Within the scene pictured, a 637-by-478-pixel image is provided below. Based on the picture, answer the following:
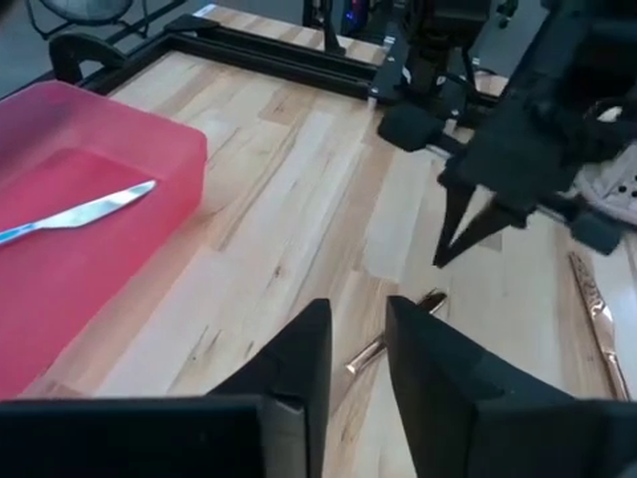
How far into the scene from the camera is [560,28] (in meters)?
0.251

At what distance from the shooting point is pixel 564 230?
17.77 inches

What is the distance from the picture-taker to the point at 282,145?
0.503 meters

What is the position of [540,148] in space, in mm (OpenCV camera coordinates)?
(130, -53, 250)

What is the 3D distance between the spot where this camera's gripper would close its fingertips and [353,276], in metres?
0.271

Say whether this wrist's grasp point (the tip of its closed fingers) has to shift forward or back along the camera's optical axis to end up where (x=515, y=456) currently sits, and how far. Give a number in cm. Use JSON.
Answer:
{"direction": "back", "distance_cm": 6.1}

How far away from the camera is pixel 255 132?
51.7 centimetres

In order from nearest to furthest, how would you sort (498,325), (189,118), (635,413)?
(635,413), (498,325), (189,118)

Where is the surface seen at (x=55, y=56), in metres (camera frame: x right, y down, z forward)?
(-0.338, -0.234, 0.553)

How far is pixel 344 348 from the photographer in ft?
1.082

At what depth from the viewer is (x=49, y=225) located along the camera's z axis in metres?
0.372

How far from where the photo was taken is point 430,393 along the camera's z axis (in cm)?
7.3

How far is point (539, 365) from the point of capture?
33.6cm

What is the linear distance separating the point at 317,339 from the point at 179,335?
0.885 feet

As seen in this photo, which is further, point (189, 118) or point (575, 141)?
point (189, 118)

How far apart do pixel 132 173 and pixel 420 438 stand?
426 millimetres

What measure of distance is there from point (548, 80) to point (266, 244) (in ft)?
0.830

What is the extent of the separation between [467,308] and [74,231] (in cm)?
34.8

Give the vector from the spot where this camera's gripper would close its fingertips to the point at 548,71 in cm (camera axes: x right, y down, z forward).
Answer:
(12.6, -12.1, 14.5)

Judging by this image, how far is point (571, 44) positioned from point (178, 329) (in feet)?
1.055

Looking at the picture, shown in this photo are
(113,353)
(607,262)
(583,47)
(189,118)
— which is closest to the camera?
(583,47)

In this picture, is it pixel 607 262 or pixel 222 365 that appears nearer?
pixel 222 365

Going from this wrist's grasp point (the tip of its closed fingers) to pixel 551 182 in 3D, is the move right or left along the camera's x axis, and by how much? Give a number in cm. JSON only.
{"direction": "right", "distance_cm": 12.6}

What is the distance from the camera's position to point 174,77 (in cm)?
58.6

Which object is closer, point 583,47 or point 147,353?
point 583,47

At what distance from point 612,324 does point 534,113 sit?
0.756 feet

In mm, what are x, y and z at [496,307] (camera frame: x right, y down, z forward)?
(156, 60, 372)
